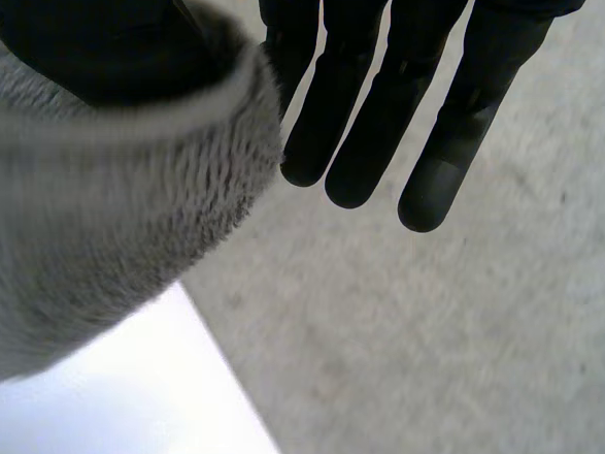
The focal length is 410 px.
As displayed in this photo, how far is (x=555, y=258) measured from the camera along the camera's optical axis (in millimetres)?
598

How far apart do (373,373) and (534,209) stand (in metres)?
0.352

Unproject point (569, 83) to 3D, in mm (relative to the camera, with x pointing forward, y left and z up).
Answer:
(605, -401, 216)

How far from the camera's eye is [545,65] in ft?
2.016

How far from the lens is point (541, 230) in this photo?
605 mm

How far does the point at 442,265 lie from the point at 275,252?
10.79 inches

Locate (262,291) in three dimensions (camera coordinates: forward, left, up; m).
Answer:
(0.708, 0.070, -0.111)

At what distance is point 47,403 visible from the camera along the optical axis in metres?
0.384

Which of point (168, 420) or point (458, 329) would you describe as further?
point (458, 329)

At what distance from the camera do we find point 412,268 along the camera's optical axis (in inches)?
25.50

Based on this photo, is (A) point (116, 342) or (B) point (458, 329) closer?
(A) point (116, 342)

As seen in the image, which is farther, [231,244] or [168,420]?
[231,244]

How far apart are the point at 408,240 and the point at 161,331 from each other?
405mm

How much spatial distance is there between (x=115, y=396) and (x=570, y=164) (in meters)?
0.686

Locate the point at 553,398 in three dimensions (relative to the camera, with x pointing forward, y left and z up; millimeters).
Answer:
(589, -362, -247)

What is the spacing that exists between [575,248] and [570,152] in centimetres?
14.2

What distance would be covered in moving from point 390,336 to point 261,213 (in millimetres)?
298

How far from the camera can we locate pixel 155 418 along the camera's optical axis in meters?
0.488

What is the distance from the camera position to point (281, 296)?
69.8 cm

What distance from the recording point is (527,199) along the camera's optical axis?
0.612 m

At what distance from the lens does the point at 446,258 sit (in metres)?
0.636
